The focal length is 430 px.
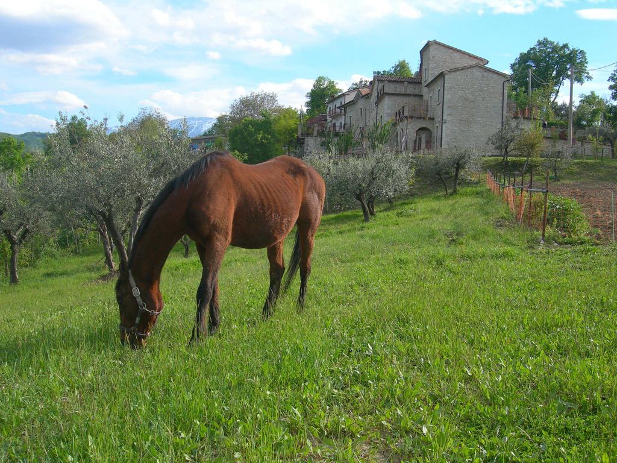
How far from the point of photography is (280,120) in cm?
7019

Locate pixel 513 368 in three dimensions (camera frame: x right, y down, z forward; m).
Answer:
(1.74, 1.16, 3.69)

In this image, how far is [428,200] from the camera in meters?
30.8

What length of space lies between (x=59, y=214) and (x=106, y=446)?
2167 centimetres

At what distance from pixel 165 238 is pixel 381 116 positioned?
49316 mm

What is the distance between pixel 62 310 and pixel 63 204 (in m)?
11.9

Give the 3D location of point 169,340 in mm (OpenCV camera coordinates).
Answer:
(-1500, 1181, 4676)

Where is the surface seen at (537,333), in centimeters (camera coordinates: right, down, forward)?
(242, 108, 456)

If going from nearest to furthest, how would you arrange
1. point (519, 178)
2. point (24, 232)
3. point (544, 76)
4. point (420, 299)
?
point (420, 299)
point (24, 232)
point (519, 178)
point (544, 76)

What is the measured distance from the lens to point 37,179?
907 inches

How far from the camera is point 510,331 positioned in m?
4.56

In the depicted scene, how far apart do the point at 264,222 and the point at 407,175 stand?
27.9 metres

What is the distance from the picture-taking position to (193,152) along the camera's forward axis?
2247 cm

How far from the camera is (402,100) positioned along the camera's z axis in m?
50.4

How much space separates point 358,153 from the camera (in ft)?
156

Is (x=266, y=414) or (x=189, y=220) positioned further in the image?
(x=189, y=220)

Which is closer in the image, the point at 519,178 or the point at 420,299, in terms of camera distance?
the point at 420,299

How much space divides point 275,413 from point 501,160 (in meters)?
38.8

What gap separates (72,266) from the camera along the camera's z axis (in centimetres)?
2917

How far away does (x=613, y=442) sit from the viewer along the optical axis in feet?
8.88

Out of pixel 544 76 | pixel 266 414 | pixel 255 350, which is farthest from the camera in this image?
pixel 544 76

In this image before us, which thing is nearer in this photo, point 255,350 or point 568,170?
point 255,350

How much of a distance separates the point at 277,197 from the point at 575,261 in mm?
6748
